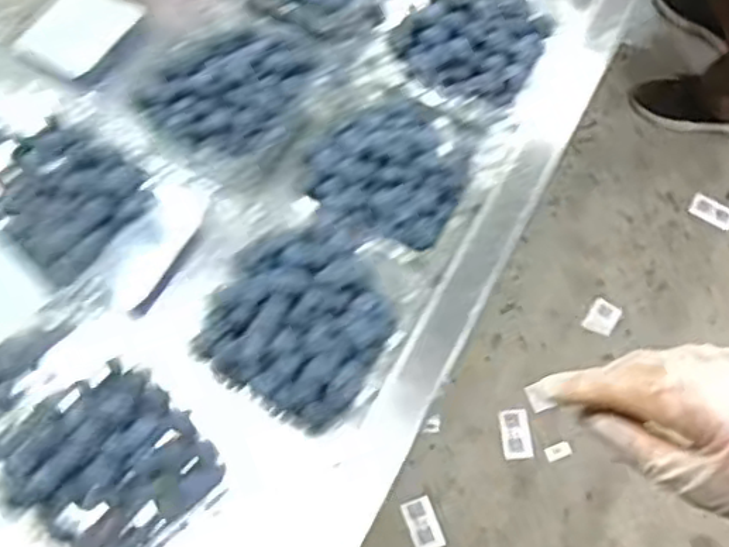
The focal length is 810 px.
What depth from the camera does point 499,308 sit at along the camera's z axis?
1.355m

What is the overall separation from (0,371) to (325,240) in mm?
193

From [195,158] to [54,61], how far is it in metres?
0.146

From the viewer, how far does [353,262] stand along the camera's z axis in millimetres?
478

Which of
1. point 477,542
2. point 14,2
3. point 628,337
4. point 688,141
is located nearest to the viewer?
point 14,2

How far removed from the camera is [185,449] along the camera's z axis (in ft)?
1.385

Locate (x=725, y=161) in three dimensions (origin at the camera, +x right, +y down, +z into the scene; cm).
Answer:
(65.5, -20.3, 146.3)

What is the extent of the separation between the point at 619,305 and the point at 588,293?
0.054 meters

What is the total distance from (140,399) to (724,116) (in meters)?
1.317

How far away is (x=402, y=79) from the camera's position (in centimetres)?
53.9

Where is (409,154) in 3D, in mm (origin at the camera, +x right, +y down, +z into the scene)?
(28, -75, 510)

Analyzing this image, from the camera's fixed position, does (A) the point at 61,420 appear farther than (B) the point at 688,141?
No

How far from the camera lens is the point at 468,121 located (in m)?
0.517

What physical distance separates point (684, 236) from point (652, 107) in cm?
25.7

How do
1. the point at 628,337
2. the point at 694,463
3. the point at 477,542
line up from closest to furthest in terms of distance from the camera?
1. the point at 694,463
2. the point at 477,542
3. the point at 628,337

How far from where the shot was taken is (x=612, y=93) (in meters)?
1.502

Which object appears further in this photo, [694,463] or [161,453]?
[161,453]

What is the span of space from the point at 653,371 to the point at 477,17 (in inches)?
11.78

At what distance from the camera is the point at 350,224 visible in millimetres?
485

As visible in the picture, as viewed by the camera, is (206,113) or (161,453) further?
(206,113)

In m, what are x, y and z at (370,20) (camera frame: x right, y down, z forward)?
(0.004, -0.174, 0.556)

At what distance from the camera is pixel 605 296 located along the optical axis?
136.6 centimetres

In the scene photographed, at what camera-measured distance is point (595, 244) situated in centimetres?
139.7
